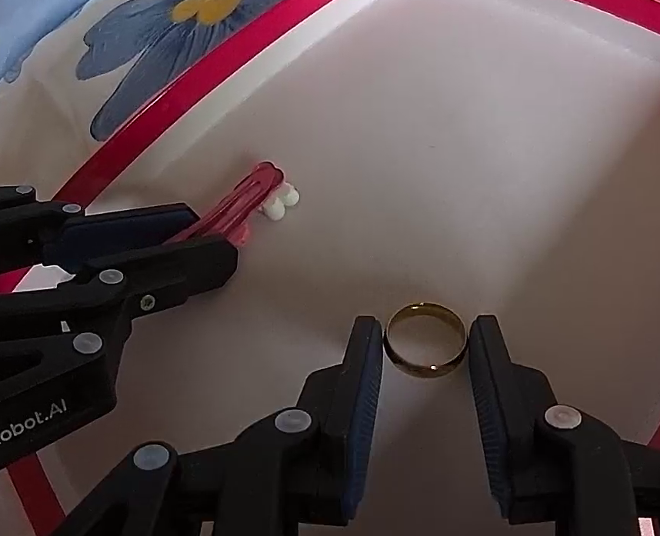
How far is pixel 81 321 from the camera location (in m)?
0.108

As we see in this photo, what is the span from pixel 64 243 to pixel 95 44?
303 mm

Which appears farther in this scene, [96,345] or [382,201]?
[382,201]

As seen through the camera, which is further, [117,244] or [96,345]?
[117,244]

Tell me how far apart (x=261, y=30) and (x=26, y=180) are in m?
0.223

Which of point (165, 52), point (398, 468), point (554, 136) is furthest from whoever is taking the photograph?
point (165, 52)

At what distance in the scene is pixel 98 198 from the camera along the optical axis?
0.191 metres

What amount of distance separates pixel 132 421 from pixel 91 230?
0.066 m

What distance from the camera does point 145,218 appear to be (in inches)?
6.30

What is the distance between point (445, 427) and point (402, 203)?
7.5 cm

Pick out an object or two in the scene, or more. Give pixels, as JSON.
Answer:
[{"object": "gold ring", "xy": [424, 348]}]

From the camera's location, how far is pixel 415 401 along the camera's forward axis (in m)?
0.126

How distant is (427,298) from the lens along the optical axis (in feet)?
0.457

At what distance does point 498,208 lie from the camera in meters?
0.145

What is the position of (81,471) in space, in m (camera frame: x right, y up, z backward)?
(-0.095, -0.077, -0.148)

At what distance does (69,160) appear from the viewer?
0.287 meters

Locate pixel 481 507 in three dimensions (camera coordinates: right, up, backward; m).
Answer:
(0.036, -0.063, -0.107)

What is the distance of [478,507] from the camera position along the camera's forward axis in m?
0.107
